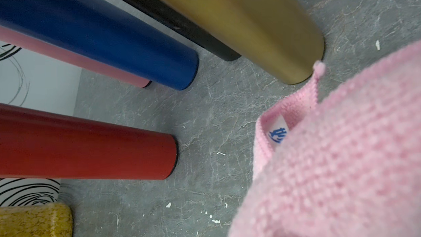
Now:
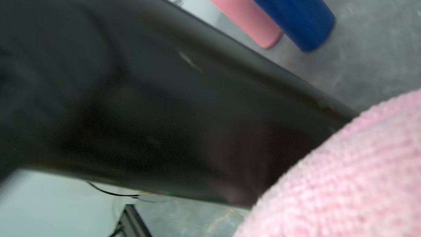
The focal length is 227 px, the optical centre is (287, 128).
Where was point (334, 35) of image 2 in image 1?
[200, 74]
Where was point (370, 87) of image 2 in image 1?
[234, 122]
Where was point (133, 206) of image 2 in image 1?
out of view
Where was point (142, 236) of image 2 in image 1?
out of view
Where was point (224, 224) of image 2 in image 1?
out of view
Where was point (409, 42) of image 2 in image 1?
[253, 79]
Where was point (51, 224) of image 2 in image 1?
out of view
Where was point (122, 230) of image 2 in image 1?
out of view
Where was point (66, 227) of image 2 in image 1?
out of view
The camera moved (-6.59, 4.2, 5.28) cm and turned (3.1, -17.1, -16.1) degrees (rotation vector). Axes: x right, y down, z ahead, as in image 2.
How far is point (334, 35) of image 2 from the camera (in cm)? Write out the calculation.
Same point in image 1: (200, 74)
Lens distortion: small, but non-square pixels can throw off triangulation
Depth ≈ 31.1 cm
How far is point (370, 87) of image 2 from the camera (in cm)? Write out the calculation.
Same point in image 1: (234, 122)
Lens distortion: small
With the camera's turn undone = (234, 122) rotated by (-3.1, 17.1, 16.1) degrees = (304, 129)
Parallax in x = 304 − 370 = -66 px
Pixels from centre = 304 − 287 = 17 px
Depth = (focal length × move right − pixels from centre × move ahead) / parallax = (227 × (-6.59) − 17 × 5.28) / (-66) = (-1495.93 − 89.76) / (-66) = -1585.69 / (-66) = 24.0 cm
